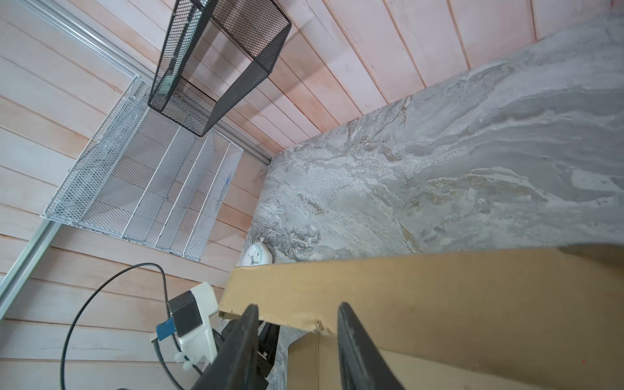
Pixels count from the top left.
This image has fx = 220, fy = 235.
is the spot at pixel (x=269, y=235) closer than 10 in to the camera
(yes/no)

No

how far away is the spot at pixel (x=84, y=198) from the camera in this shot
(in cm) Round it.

~49 cm

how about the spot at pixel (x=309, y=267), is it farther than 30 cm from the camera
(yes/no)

No

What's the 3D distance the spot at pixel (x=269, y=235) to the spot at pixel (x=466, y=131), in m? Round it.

~0.48 m

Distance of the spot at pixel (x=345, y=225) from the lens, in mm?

~429 mm

